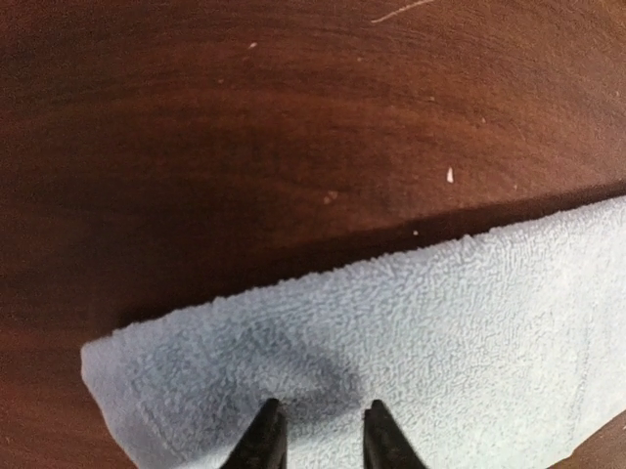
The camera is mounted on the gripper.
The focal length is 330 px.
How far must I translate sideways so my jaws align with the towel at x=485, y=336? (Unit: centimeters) Roughly 6 cm to the right.
